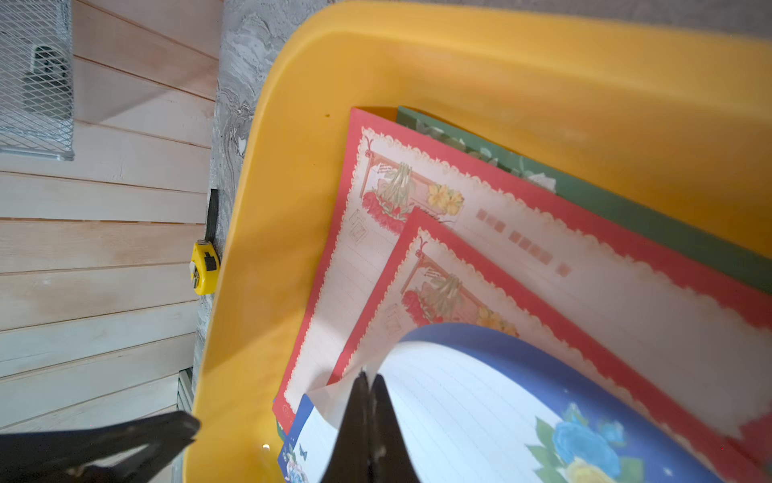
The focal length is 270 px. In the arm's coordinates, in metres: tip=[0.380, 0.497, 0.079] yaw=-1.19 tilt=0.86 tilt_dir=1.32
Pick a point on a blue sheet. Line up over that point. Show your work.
Blue sheet: at (459, 409)
Spot straight below the gripper: (446, 348)
Gap right in the picture: about 0.009 m
Gap up in the picture: about -0.022 m
Picture right, in the arm's axes = (cos(yaw), sin(yaw)) = (cos(-1.19), sin(-1.19)) = (0.372, -0.928)
Picture up, in the arm's axes = (-sin(yaw), cos(yaw)) = (0.928, 0.372)
Move = gap right * picture right + gap up * picture up = 0.009 * (0.372, -0.928) + (-0.022) * (0.928, 0.372) = (-0.017, -0.017) m
Goal = tip + move = (0.380, 0.497) + (-0.017, -0.017) = (0.363, 0.480) m
Length of the move = sqrt((-0.017)^2 + (-0.017)^2) = 0.024 m
Lined up to begin with (within 0.02 m)? 0.024 >= 0.02, so no
